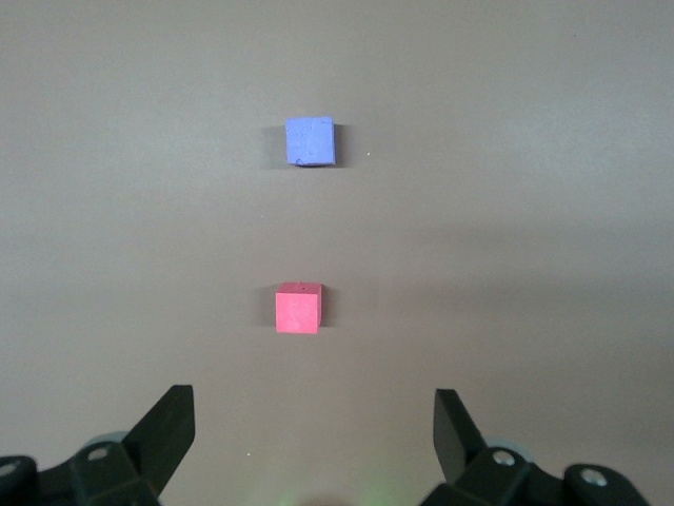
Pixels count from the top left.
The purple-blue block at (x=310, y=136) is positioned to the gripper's left.
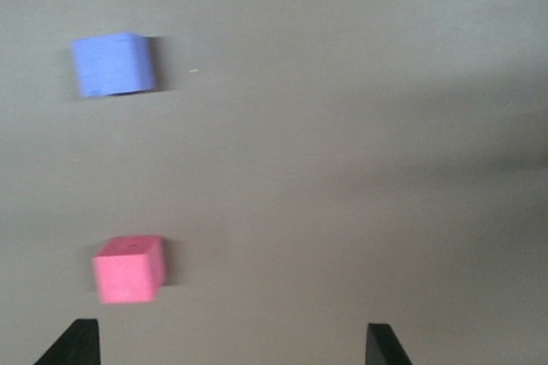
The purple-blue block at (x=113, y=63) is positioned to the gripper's left.
